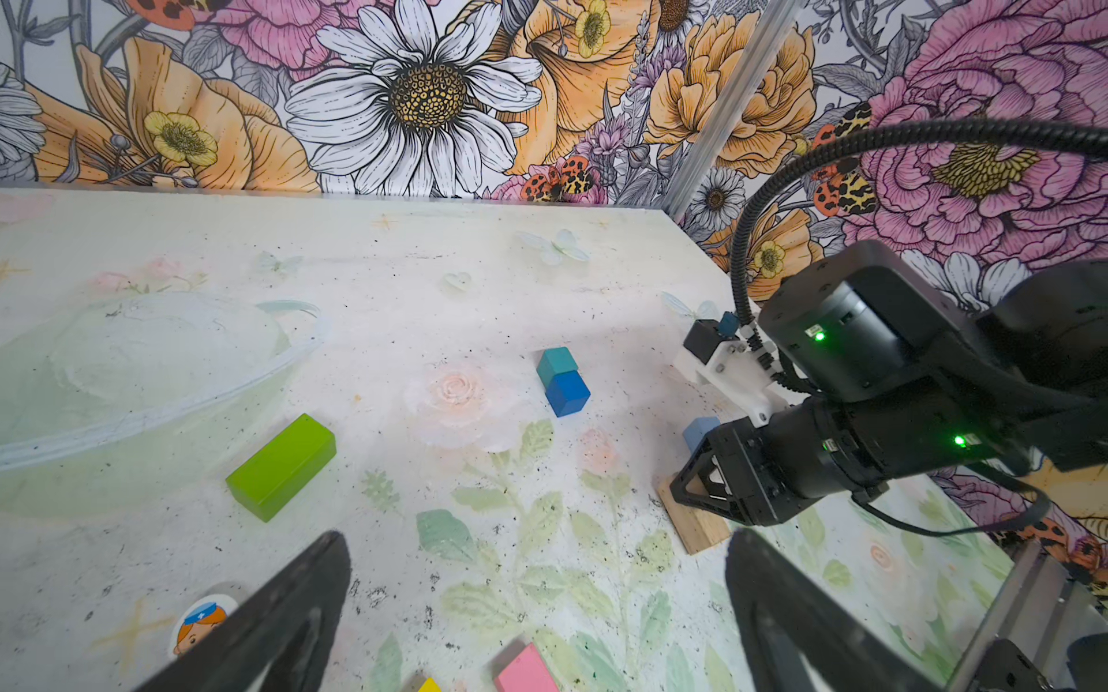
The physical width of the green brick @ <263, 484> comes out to 4cm.
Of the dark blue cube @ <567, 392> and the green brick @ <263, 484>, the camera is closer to the green brick.
